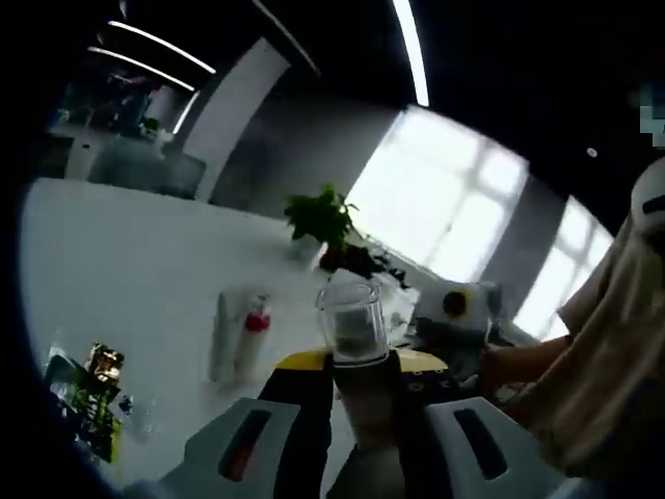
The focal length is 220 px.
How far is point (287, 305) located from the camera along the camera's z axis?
1.951ft

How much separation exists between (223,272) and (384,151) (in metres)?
2.297

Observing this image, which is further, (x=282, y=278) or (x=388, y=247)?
(x=388, y=247)

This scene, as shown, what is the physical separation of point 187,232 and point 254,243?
315 millimetres

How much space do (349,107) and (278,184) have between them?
4.570ft

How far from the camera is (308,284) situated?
809mm

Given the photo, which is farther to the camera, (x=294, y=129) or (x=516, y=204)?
(x=294, y=129)

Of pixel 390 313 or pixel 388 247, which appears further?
pixel 388 247

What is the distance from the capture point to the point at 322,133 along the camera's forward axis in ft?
8.254

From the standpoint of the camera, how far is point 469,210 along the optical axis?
205.2 centimetres

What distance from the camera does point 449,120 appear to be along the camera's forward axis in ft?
6.742

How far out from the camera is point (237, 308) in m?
0.221

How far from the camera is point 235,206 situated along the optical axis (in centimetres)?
288.1

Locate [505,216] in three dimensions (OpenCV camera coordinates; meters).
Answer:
(1.585, -0.410, 1.887)

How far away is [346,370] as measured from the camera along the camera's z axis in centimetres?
10.3

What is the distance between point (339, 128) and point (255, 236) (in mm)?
2148

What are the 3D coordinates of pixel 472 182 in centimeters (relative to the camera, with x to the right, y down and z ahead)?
(126.4, -78.6, 202.3)
